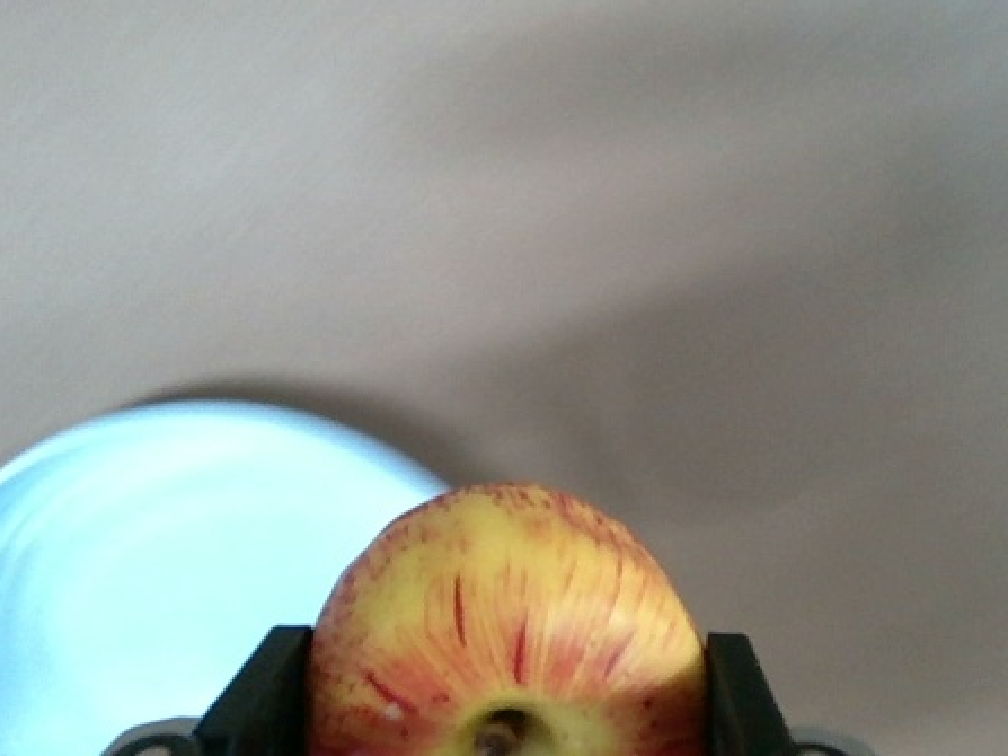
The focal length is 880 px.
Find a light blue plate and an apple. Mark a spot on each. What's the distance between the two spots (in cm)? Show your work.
Light blue plate: at (98, 590), depth: about 28.4 cm
Apple: at (508, 673), depth: about 12.7 cm
Difference in the image plane: about 14.7 cm
Depth difference = 28.4 - 12.7 = 15.7 cm
Straight-line distance = sqrt(difference in the image plane^2 + depth difference^2) = sqrt(14.7^2 + 15.7^2) = 21.5 cm
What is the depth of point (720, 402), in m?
0.284
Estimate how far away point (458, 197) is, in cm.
26.0
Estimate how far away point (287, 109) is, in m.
0.250
